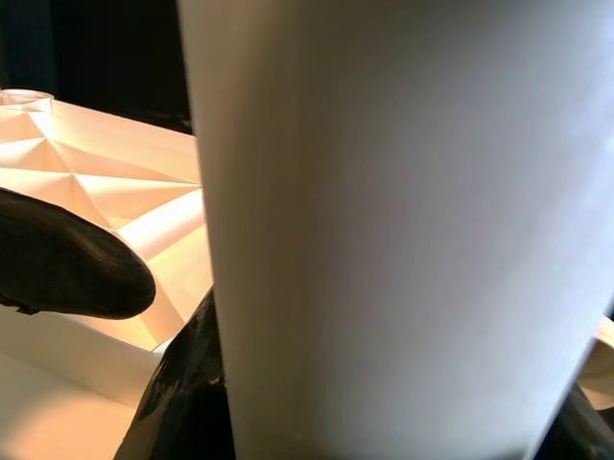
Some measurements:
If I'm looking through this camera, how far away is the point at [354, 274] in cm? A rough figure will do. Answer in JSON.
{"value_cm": 5}
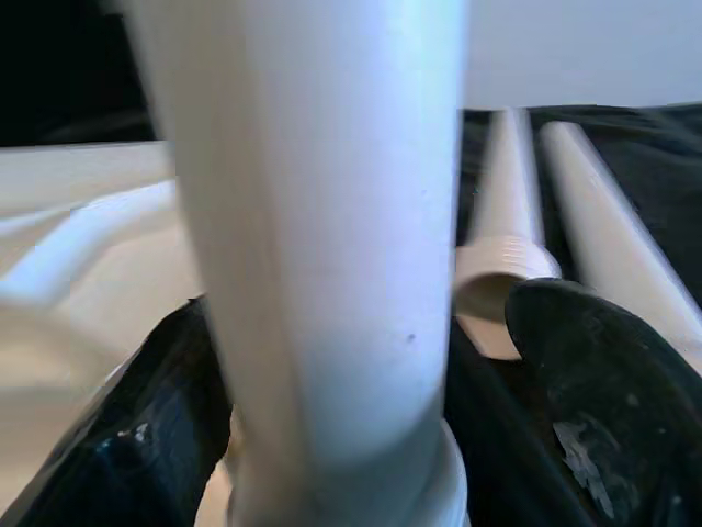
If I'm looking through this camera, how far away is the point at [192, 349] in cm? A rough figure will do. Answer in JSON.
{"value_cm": 7}
